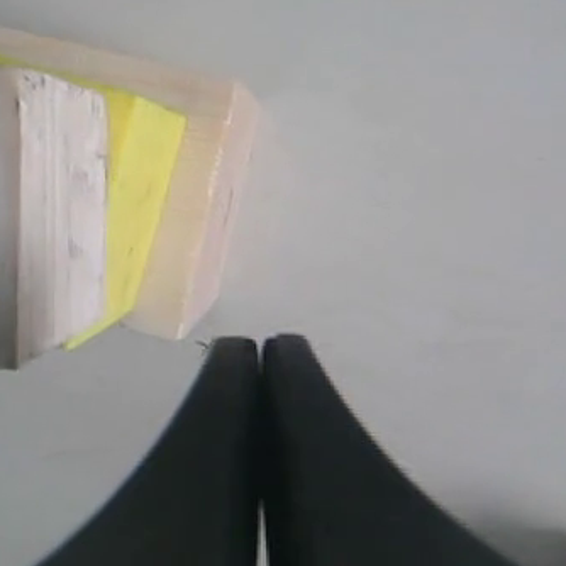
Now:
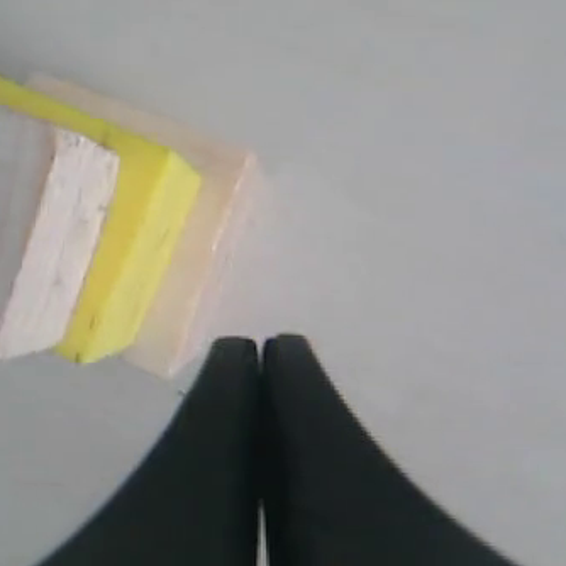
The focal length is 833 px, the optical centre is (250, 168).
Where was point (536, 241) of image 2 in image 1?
[564, 139]
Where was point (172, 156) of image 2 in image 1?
[139, 103]
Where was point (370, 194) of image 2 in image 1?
[377, 110]
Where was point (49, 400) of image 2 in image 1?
[65, 366]
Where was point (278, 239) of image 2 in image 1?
[284, 171]
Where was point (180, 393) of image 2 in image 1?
[200, 344]
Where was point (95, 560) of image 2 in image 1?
on the gripper
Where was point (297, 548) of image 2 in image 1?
on the gripper
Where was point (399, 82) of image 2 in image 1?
out of view
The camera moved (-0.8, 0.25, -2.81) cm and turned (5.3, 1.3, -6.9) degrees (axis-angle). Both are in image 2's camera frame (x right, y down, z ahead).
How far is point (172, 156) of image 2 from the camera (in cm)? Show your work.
In image 1: (139, 103)
Lens distortion: small
With the camera's turn undone = (139, 103) rotated by (-5.3, -1.3, 6.9) degrees = (124, 166)
Disparity in x = 124 - 172 = -48 px
Pixels from centre = 124 - 250 = -126 px
Depth = (focal length * move right - pixels from centre * move ahead) / disparity = (833 * (-0.8) - (-126) * (-2.81)) / (-48) = (-666.4 - 354.06) / (-48) = -1020.46 / (-48) = 21.3 cm
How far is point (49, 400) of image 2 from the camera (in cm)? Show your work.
In image 1: (65, 366)
Lens distortion: small
With the camera's turn undone = (65, 366) rotated by (-5.3, -1.3, 6.9) degrees = (12, 425)
Disparity in x = 12 - 49 = -37 px
Pixels from centre = 12 - 250 = -238 px
Depth = (focal length * move right - pixels from centre * move ahead) / disparity = (833 * (-0.8) - (-238) * (-2.81)) / (-37) = (-666.4 - 668.78) / (-37) = -1335.18 / (-37) = 36.1 cm
